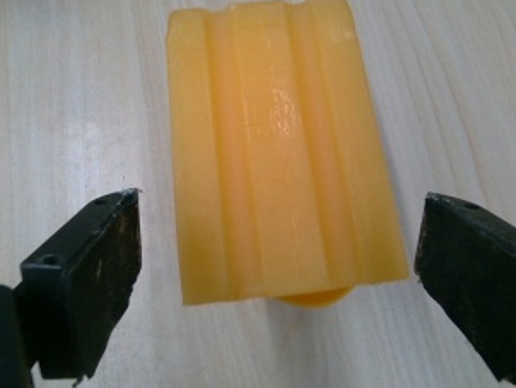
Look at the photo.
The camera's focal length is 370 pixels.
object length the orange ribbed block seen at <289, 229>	11.3 centimetres.
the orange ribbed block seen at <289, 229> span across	7.0 centimetres.
